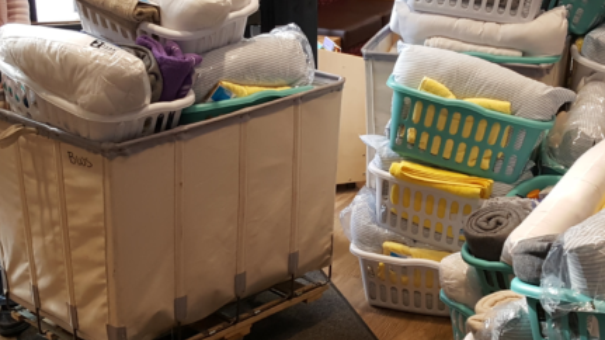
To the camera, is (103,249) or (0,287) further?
(0,287)

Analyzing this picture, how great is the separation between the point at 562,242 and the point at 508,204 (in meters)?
0.75

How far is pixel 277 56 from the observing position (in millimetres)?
2728

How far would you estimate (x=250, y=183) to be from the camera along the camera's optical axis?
2673mm

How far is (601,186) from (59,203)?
52.3 inches

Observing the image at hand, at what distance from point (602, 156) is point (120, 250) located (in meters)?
1.20

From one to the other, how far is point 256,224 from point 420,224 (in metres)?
0.53

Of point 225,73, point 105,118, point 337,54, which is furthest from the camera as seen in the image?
point 337,54

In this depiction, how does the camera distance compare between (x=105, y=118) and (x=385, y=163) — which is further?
(x=385, y=163)

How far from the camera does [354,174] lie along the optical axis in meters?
4.04

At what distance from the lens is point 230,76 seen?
105 inches

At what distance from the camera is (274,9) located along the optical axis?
3.68 metres

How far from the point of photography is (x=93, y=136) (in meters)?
2.30

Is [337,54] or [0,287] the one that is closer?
[0,287]

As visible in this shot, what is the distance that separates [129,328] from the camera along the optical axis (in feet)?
8.22

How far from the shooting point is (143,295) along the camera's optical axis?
250cm

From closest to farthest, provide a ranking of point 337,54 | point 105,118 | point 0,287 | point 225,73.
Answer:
1. point 105,118
2. point 225,73
3. point 0,287
4. point 337,54

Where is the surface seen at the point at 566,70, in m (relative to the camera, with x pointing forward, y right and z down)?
(3.35, 0.93, -0.35)

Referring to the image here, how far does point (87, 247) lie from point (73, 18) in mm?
1086

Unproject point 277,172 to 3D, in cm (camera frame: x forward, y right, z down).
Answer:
(273, -7, 1)

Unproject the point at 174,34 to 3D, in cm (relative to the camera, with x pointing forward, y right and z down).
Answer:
(246, -33, -35)

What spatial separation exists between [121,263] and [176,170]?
27cm

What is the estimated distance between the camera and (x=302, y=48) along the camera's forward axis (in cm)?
281
